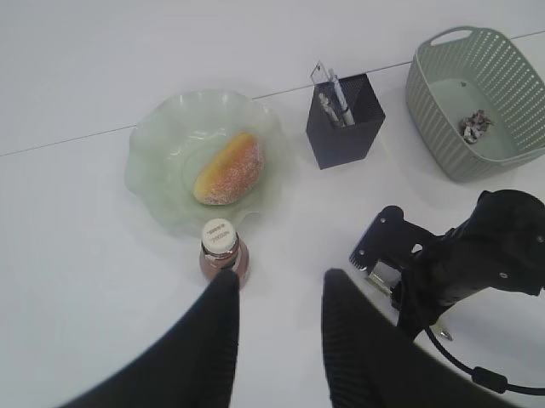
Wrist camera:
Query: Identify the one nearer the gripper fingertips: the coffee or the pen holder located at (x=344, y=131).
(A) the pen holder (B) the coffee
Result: B
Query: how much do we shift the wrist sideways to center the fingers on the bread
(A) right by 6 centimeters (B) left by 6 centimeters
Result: B
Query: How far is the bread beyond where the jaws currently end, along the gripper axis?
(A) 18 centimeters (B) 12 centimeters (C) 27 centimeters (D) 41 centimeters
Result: D
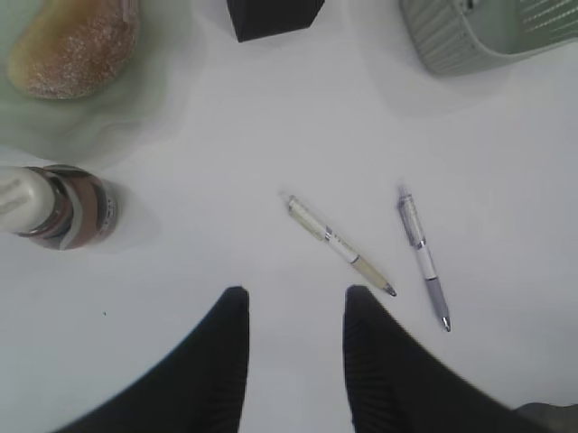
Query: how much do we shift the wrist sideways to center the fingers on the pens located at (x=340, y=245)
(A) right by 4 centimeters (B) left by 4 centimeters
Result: A
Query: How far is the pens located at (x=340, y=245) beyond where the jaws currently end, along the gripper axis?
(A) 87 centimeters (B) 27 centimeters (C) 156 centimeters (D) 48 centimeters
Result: B
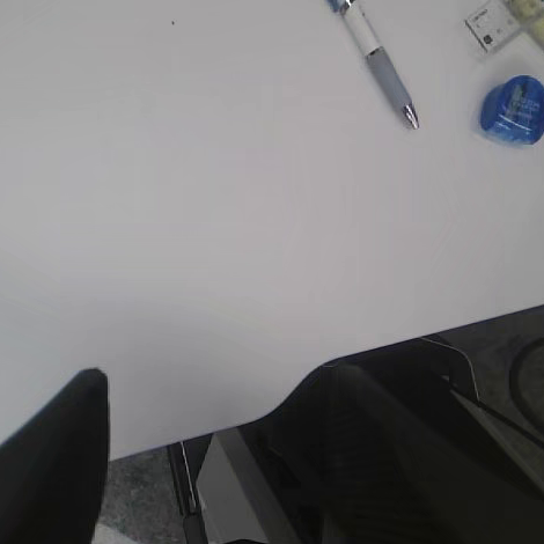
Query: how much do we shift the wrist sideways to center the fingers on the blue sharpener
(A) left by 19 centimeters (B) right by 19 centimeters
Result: B
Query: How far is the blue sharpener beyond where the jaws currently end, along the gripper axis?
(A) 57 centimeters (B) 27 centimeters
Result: B
